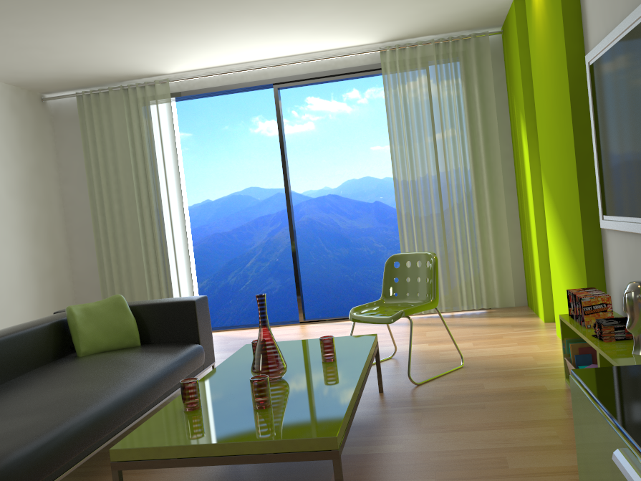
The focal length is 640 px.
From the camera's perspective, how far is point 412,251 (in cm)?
609

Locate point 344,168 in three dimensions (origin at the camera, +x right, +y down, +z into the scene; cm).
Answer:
(47, -141, 1248)

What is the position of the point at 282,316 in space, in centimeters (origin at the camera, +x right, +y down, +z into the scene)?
(-75, 151, 1265)

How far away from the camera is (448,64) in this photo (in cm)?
596

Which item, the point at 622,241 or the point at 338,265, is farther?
the point at 338,265

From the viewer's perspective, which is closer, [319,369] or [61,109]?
[319,369]

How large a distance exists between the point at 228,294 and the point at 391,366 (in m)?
8.45

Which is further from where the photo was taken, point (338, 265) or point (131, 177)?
point (338, 265)

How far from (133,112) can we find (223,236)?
6080 millimetres

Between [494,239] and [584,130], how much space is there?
2.47m

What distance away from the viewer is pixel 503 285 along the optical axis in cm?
596

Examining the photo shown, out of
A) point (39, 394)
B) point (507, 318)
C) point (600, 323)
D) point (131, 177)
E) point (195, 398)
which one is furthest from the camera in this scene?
point (131, 177)

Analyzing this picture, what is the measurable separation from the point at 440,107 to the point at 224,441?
4472 mm

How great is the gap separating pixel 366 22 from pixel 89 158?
10.5 ft

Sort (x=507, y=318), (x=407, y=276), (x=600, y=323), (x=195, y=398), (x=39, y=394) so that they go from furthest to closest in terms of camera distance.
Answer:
1. (x=507, y=318)
2. (x=407, y=276)
3. (x=39, y=394)
4. (x=600, y=323)
5. (x=195, y=398)

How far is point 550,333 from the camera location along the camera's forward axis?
476 centimetres

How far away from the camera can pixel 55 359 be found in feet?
12.7

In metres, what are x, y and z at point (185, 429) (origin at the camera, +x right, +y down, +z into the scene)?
(-0.50, 0.70, 2.35)

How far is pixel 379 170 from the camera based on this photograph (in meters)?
12.4

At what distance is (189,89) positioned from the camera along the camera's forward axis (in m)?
6.49

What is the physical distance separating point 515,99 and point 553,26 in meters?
1.78

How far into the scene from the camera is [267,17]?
16.1 ft

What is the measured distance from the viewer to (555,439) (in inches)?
107
